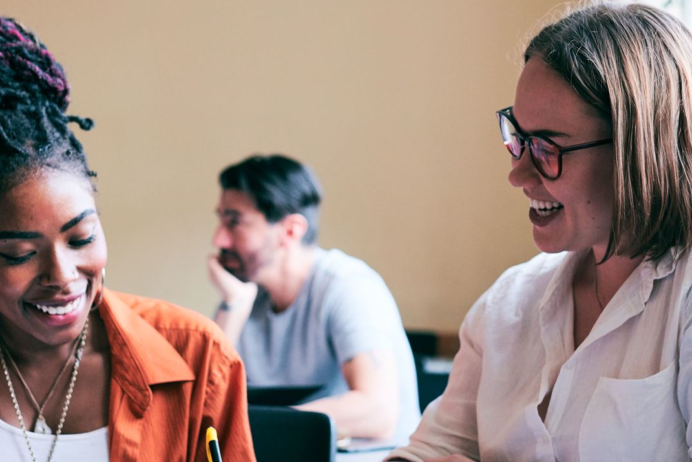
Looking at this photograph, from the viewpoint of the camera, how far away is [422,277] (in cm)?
469

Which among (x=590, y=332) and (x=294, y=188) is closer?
(x=590, y=332)

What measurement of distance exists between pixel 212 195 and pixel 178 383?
3183 millimetres

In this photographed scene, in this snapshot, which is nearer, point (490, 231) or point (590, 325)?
point (590, 325)

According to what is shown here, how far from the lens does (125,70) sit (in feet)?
15.9

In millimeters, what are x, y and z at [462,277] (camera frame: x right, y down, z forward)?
(511, 206, 4681)

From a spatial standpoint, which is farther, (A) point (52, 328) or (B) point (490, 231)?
(B) point (490, 231)

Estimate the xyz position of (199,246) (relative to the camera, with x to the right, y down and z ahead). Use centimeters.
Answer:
(-66, 7, 478)

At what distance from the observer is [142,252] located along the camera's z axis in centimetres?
482

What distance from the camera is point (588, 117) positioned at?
4.77 feet

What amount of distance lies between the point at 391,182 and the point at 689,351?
134 inches

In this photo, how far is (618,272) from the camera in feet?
5.02

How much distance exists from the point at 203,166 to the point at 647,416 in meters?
3.64

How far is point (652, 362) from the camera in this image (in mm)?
1408

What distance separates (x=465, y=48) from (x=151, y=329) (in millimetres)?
3262

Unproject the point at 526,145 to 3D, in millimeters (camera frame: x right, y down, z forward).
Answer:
(257, -121, 1516)

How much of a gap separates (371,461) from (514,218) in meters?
2.60

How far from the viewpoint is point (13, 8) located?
16.1ft

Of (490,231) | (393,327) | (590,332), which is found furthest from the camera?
(490,231)

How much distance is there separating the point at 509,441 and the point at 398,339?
1552 millimetres

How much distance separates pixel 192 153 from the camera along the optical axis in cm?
483

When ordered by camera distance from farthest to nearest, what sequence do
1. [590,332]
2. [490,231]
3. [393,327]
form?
[490,231]
[393,327]
[590,332]

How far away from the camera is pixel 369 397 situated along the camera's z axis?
2.83m
